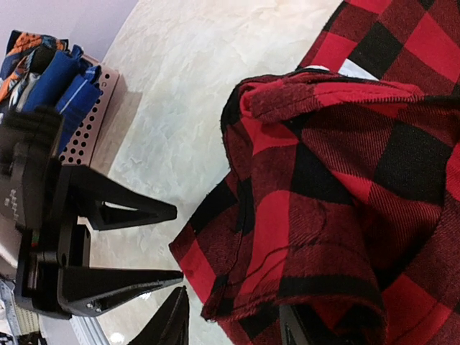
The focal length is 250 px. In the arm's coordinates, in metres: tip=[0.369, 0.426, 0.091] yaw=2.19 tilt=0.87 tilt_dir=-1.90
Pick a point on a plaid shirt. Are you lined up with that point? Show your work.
Plaid shirt: at (331, 215)
Where the gripper would land if lowered straight down: (236, 297)
Offset right in the picture ≈ 0.040 m
Offset up in the picture ≈ 0.033 m
Picture right, in the arm's axes = (cos(yaw), sin(yaw)) = (cos(2.19), sin(2.19)) = (-0.580, 0.814)
Picture up, in the arm's axes = (-sin(yaw), cos(yaw)) = (-0.814, -0.580)
Move = offset right × picture right + offset up × picture up = 0.040 × (-0.580, 0.814) + 0.033 × (-0.814, -0.580) = (-0.050, 0.013) m
New position = tip + move = (0.369, 0.426) + (-0.050, 0.013) = (0.319, 0.439) m
Length of the move = √((-0.050)² + 0.013²) = 0.052 m
Lined up (within 0.02 m)? 0.052 ≥ 0.02, so no
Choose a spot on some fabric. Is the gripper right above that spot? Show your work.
Fabric: at (77, 100)
Where the gripper would land if lowered straight down: (236, 297)
Offset right in the picture ≈ -0.205 m
Offset up in the picture ≈ 0.169 m
Picture right, in the arm's axes = (cos(yaw), sin(yaw)) = (cos(2.19), sin(2.19)) = (-0.580, 0.814)
Picture up, in the arm's axes = (-sin(yaw), cos(yaw)) = (-0.814, -0.580)
Move = offset right × picture right + offset up × picture up = -0.205 × (-0.580, 0.814) + 0.169 × (-0.814, -0.580) = (-0.019, -0.265) m
New position = tip + move = (0.369, 0.426) + (-0.019, -0.265) = (0.350, 0.161) m
Length of the move = √((-0.019)² + (-0.265)²) = 0.266 m
Lined up (within 0.02 m)? 0.266 ≥ 0.02, so no
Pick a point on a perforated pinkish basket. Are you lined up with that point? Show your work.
Perforated pinkish basket: at (79, 151)
Where the gripper would land if lowered straight down: (236, 297)
Offset right in the picture ≈ -0.336 m
Offset up in the picture ≈ 0.151 m
Picture right, in the arm's axes = (cos(yaw), sin(yaw)) = (cos(2.19), sin(2.19)) = (-0.580, 0.814)
Picture up, in the arm's axes = (-sin(yaw), cos(yaw)) = (-0.814, -0.580)
Move = offset right × picture right + offset up × picture up = -0.336 × (-0.580, 0.814) + 0.151 × (-0.814, -0.580) = (0.072, -0.361) m
New position = tip + move = (0.369, 0.426) + (0.072, -0.361) = (0.441, 0.065) m
Length of the move = √(0.072² + (-0.361)²) = 0.368 m
Lined up (within 0.02 m)? 0.368 ≥ 0.02, so no
